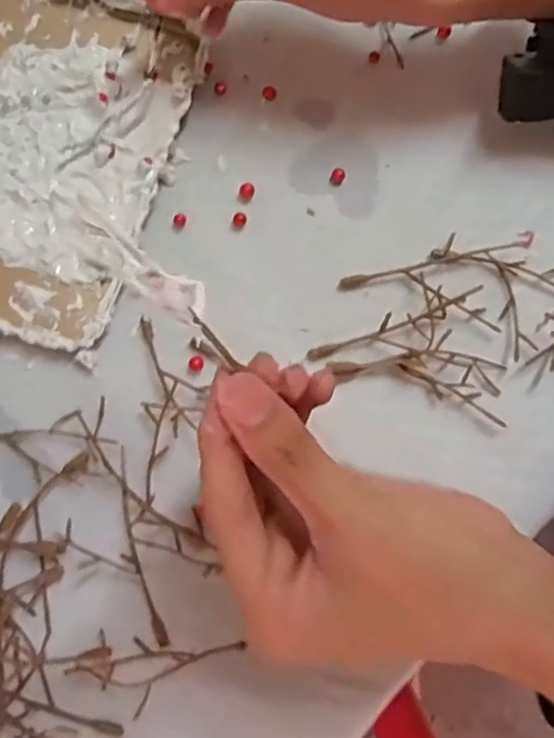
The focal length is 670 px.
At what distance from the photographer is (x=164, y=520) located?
0.299 m

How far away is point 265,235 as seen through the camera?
1.081 feet

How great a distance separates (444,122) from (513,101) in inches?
1.59

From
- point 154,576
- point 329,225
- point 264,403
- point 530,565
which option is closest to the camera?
point 264,403

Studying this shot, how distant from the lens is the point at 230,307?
0.324 m

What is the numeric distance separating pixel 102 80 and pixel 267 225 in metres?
0.116

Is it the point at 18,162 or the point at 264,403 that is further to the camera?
the point at 18,162

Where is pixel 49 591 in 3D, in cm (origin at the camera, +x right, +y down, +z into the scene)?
(-10.1, 9.7, 29.8)

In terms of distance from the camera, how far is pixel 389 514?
0.220 m

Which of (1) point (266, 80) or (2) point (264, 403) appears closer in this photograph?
(2) point (264, 403)

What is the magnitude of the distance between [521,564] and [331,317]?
0.456 ft

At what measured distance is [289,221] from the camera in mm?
332

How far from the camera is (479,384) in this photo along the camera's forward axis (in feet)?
1.063

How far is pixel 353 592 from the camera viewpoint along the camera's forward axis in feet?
0.725

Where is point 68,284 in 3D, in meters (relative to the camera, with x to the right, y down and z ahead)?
(-0.103, -0.043, 0.318)

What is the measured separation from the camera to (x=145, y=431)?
1.019 ft

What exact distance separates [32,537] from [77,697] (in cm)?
6.8

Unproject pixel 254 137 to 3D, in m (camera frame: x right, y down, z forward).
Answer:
(-0.012, -0.123, 0.339)

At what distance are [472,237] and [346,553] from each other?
18.4 centimetres

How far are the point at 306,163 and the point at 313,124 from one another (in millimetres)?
23

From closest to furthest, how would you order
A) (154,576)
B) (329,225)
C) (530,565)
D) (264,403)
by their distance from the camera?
(264,403)
(530,565)
(154,576)
(329,225)

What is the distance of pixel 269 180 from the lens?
1.100 feet

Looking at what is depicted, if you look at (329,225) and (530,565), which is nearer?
(530,565)
